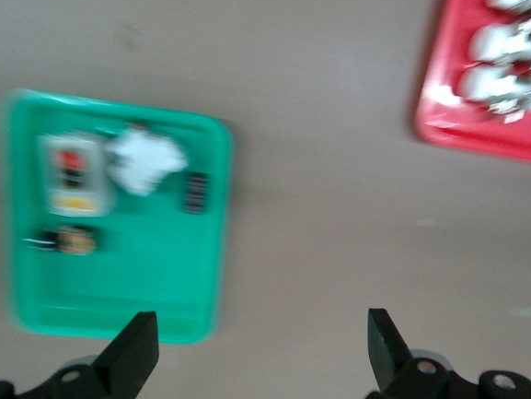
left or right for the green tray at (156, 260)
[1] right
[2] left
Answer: [2]
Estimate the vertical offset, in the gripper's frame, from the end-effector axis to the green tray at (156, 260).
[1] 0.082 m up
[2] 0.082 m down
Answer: [2]
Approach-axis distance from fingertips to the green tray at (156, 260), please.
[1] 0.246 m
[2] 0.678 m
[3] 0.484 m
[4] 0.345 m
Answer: [4]
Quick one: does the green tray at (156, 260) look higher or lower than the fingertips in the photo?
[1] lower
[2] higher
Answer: [2]
